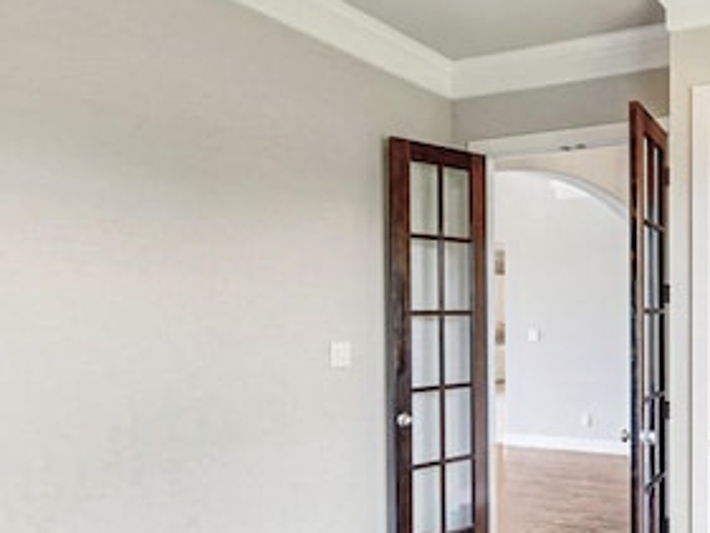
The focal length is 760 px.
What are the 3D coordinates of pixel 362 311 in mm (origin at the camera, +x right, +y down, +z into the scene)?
(62, 235, 3908)

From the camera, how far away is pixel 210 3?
129 inches

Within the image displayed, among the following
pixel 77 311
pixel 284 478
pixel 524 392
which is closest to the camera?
pixel 77 311

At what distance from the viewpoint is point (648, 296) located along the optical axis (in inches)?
125

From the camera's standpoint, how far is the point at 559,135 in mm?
4045

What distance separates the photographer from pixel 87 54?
9.46ft

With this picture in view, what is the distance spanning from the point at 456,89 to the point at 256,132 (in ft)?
5.02

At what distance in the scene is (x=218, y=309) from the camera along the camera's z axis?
10.6ft

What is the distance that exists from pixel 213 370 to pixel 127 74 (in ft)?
3.72

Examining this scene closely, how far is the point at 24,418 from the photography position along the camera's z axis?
104 inches

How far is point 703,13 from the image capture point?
309 centimetres

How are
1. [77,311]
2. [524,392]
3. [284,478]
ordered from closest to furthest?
[77,311] → [284,478] → [524,392]

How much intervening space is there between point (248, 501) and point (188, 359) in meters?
0.68

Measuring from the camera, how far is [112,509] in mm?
2835

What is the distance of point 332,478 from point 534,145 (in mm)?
2082

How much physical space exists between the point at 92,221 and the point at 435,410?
6.82 feet

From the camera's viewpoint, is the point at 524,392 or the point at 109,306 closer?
the point at 109,306

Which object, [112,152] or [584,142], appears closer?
[112,152]

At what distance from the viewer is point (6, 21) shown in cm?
269

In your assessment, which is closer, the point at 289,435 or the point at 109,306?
the point at 109,306

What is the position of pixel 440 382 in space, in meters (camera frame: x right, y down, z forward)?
(0.49, 0.65, 4.17)

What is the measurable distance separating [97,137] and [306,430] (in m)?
1.51

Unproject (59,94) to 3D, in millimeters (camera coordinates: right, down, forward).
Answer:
(-922, -551, 2798)
